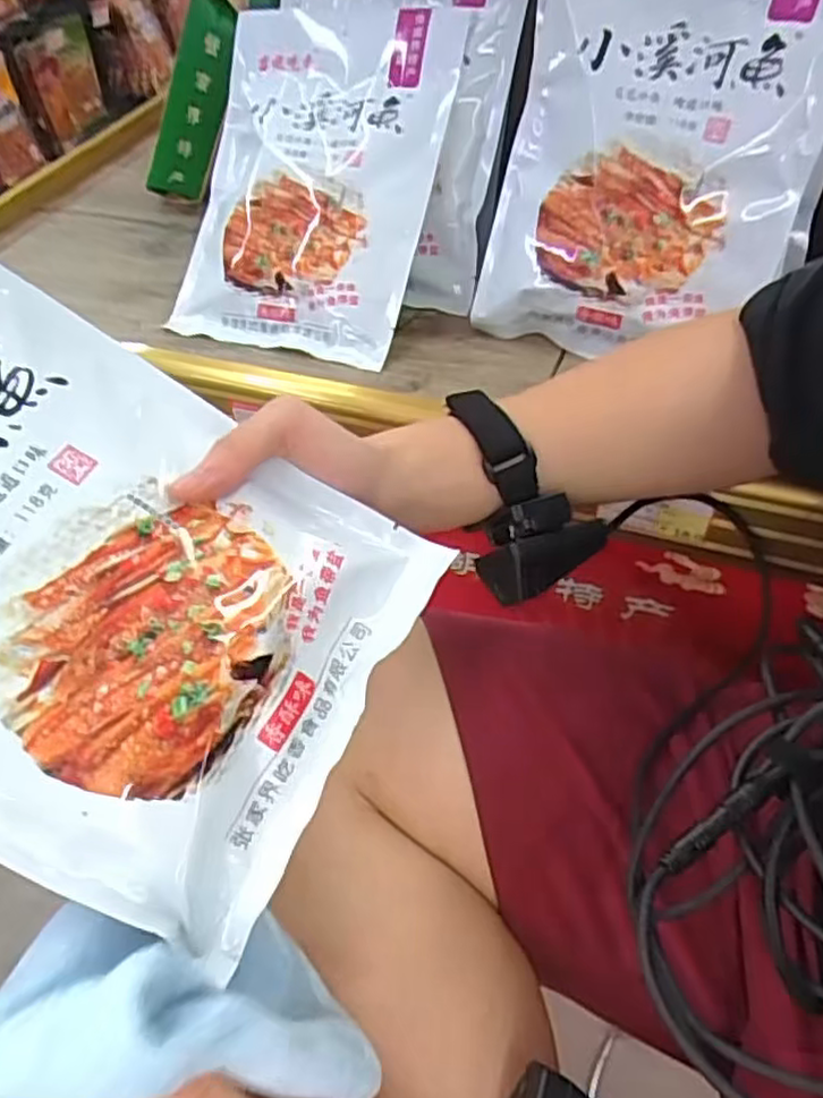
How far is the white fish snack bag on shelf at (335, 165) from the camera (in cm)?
62.5
